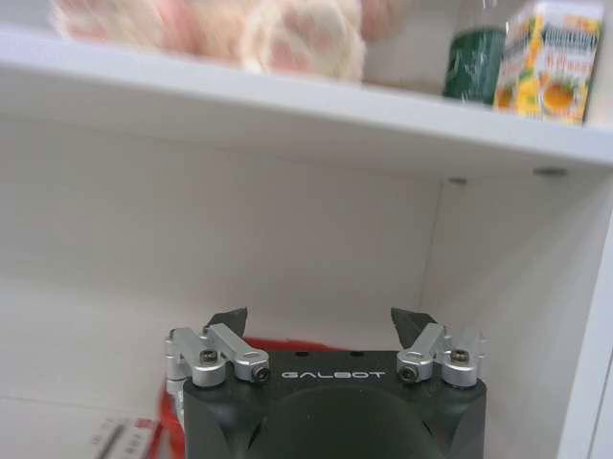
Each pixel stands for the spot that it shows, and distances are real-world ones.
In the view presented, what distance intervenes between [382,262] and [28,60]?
368mm

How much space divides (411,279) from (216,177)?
258 millimetres

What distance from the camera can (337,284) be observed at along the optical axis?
444 mm

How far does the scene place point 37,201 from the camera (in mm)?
420

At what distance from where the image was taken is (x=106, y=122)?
1.117 feet

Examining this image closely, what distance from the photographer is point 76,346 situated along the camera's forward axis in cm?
43.9

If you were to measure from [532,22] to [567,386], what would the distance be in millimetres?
219

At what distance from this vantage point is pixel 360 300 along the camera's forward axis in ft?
1.47

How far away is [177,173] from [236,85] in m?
0.26

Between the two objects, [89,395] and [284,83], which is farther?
[89,395]

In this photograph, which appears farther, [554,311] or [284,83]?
[554,311]

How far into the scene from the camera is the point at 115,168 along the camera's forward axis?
41.9 cm

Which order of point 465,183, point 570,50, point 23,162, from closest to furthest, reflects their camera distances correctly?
1. point 570,50
2. point 465,183
3. point 23,162

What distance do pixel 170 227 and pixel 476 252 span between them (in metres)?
0.32

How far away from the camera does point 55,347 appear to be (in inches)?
17.22

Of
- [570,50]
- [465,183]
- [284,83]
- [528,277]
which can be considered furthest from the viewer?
[465,183]

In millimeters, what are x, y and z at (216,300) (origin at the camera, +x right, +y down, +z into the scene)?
(-101, 80, 440)

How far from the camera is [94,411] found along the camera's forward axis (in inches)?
17.25

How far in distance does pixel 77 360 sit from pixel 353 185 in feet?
1.27

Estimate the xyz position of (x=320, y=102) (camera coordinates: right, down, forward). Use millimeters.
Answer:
(9, -66, 189)

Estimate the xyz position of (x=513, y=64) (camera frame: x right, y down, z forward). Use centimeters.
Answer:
(13.7, -10.9, 24.0)

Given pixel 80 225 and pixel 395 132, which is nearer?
pixel 395 132

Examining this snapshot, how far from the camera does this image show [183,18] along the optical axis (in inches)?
9.98
